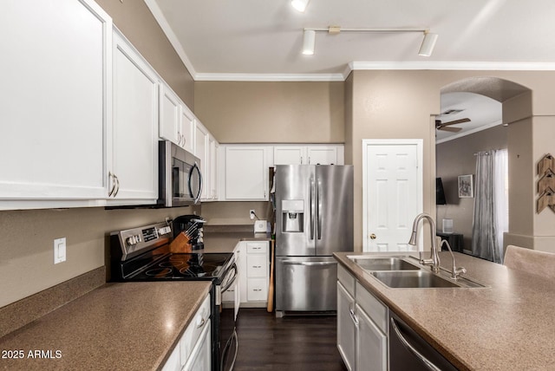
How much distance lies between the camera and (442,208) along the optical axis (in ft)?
23.9

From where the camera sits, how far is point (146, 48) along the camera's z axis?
7.44 feet

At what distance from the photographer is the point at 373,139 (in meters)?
3.45

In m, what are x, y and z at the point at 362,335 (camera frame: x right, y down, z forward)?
(0.51, 0.89, 1.74)

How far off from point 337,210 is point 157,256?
1.96 metres

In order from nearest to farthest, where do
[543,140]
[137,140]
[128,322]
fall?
[128,322], [137,140], [543,140]

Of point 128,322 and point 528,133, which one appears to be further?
point 528,133

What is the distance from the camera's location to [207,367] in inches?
63.6

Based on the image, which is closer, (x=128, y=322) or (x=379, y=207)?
(x=128, y=322)

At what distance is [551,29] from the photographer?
276 cm

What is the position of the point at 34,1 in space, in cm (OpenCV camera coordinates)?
(-67, -51, 80)

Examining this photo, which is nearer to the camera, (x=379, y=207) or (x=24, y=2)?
(x=24, y=2)

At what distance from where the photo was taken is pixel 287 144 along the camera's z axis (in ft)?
12.8

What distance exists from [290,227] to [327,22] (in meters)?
2.11

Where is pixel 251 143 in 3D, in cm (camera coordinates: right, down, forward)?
(-34, -56, 389)

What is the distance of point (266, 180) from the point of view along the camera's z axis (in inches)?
151

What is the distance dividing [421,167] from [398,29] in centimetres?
153

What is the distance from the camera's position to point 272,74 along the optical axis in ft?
12.5

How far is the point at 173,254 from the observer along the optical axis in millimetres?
2480

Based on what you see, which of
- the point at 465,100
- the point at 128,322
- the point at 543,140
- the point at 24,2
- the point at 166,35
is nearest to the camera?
the point at 24,2

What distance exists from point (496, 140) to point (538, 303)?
5.56 metres

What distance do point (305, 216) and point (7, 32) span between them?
288 centimetres

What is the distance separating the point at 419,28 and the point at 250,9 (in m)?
1.57
